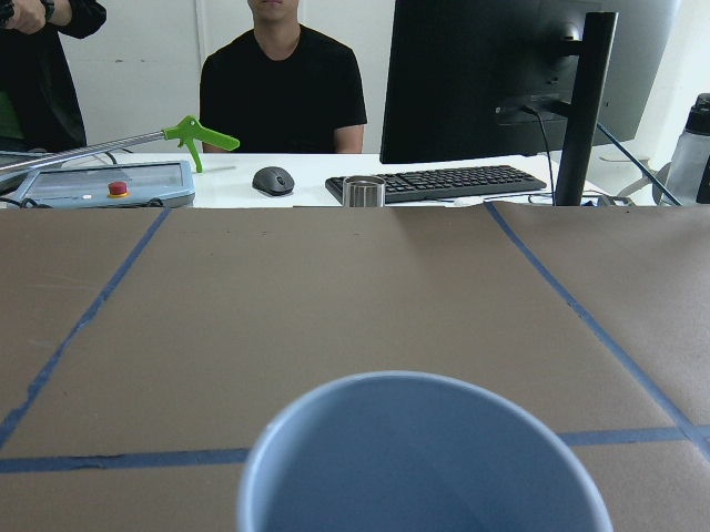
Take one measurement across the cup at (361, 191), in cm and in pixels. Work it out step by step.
Physical size ≈ 5.6 cm
Edges: (343, 191), (384, 191)
Size in pixels = 384 - 343 = 41 px
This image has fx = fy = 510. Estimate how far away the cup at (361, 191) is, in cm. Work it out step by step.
Depth = focal length · physical size / size in pixels = 510 · 5.6 / 41 = 69.7 cm
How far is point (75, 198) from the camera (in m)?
0.86
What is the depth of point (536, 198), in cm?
100.8
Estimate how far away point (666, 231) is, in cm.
60.7
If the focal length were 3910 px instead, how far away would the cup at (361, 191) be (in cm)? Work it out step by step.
Depth = focal length · physical size / size in pixels = 3910 · 5.6 / 41 = 534.0 cm
